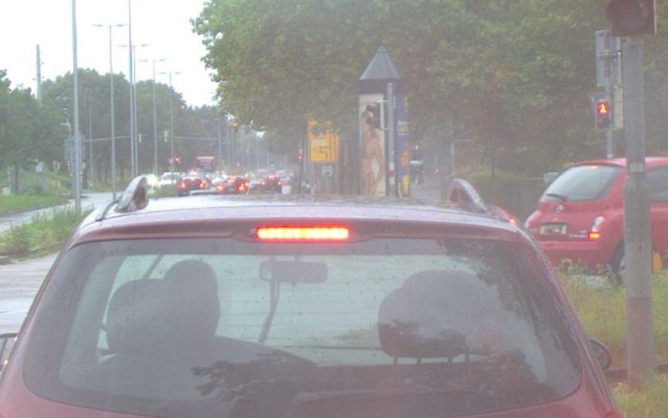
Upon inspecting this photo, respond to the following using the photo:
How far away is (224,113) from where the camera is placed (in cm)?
615

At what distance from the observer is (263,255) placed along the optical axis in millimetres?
6241

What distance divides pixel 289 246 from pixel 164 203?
1.02ft

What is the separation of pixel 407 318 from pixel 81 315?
71 centimetres

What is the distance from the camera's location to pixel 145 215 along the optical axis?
6.33 m

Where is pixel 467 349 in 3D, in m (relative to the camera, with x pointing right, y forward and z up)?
(0.29, 6.15, -0.30)

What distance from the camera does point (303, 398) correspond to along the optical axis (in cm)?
615

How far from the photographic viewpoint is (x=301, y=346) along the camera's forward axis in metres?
6.08

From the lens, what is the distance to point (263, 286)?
6102 millimetres

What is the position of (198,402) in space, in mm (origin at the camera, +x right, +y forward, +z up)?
(-296, 6177, -421)

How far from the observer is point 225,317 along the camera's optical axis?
6.20 meters

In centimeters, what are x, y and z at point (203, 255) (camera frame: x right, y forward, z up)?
(-29, 625, -10)

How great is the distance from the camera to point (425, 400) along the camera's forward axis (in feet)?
20.1

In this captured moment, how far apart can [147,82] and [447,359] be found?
890 mm

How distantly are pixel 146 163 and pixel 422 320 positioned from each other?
69 cm

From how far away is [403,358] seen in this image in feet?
20.0

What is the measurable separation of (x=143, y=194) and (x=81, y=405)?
478 millimetres

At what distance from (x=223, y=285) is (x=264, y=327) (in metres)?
0.13
